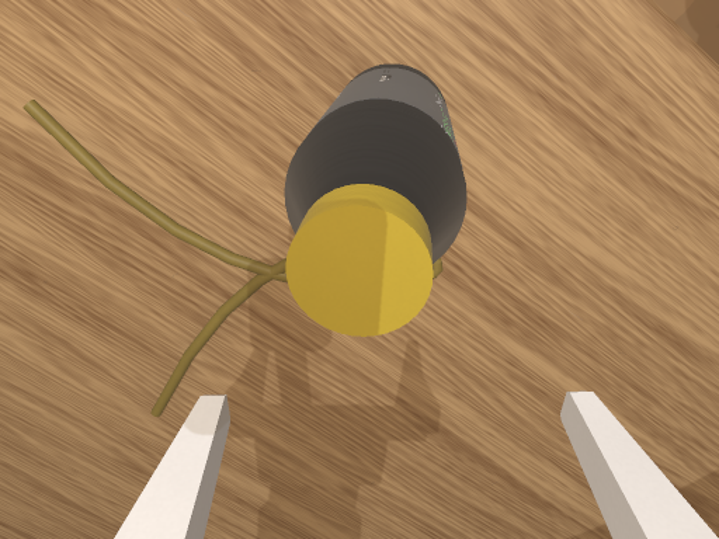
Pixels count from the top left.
**How far left/right must the TCP travel to sit in line with point (82, 475)?
(A) 19 centimetres to the right
(B) 19 centimetres to the left**
(B) 19 centimetres to the left

**Quick sanity check: is the bottle seen at (363, 225) closer than 2 centimetres to the end effector tips?
(A) No
(B) Yes**
(A) No

**Is point (629, 197) positioned less than 37 centimetres from the arm's fingertips?
(A) Yes
(B) No**
(A) Yes

**Would the hand remain short of point (521, 115) following a 30 centimetres forward move along its axis?
(A) No
(B) Yes**
(A) No

**For alignment with point (521, 115), how should the TCP move sideways and vertically in the tool frame?
(A) 6 centimetres to the left / 2 centimetres up
(B) 6 centimetres to the right / 2 centimetres up**
(B) 6 centimetres to the right / 2 centimetres up

